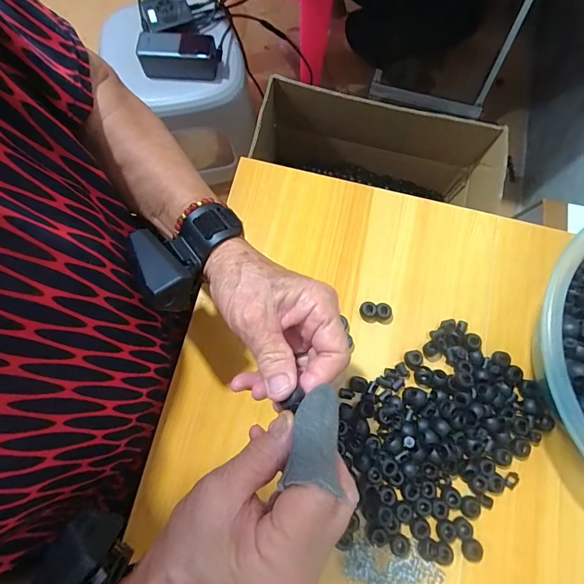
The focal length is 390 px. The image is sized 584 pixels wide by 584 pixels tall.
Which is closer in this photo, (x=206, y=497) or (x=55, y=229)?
(x=206, y=497)

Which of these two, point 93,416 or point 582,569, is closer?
point 93,416

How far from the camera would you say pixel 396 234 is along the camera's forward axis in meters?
0.423

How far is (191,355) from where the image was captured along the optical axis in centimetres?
38.8

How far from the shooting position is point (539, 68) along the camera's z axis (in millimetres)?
1035

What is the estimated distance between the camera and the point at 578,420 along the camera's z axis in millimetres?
304

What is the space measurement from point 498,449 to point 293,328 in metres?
0.241

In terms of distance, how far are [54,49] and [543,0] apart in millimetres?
1081

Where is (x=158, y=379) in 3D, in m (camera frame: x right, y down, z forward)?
(-0.126, 0.082, 0.364)

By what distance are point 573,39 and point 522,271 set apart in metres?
0.878

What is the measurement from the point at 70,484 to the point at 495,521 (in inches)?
14.38

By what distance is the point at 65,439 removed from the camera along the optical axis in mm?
265

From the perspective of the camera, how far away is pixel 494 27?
1109mm

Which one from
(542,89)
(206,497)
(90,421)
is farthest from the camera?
(542,89)

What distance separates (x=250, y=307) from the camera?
257 mm

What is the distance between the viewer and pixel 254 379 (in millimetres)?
286

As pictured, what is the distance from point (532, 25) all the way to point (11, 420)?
1.280 meters

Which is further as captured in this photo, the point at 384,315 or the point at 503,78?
the point at 503,78

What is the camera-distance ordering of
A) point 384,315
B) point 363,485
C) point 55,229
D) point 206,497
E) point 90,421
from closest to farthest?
point 206,497
point 55,229
point 90,421
point 363,485
point 384,315

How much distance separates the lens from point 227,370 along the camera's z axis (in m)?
0.388

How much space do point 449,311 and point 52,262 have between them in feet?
1.166

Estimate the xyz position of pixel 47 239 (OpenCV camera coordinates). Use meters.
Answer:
(-0.148, -0.032, 0.235)

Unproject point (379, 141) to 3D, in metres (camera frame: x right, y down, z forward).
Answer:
(0.190, -0.329, 0.847)
